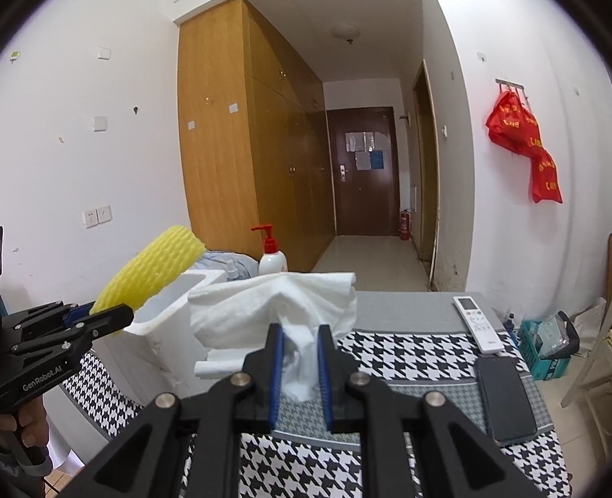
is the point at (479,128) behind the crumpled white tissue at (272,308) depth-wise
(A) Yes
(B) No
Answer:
(A)
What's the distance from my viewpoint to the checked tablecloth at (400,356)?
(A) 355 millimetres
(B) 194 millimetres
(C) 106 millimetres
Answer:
(A)
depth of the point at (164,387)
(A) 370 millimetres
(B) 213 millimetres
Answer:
(B)
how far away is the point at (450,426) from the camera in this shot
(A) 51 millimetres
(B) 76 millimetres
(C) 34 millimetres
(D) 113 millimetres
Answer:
(A)
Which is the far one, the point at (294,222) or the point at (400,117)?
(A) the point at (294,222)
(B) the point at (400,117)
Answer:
(B)
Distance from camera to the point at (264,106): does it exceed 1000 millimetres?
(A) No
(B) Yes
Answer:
(B)
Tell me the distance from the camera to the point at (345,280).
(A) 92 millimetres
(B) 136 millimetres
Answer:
(B)
